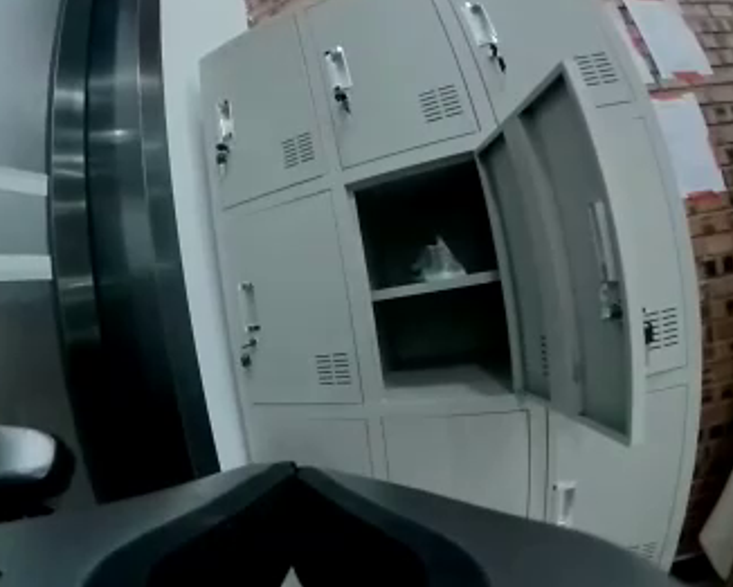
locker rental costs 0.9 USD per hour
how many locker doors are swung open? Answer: one
If I'm looking through this camera, how far away is the point at 37,257? Report lengths in centimetres. Answer: 49.9 centimetres
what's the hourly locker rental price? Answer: 0.9 USD
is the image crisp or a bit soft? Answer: a bit soft
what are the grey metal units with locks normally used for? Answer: storing personal belongings
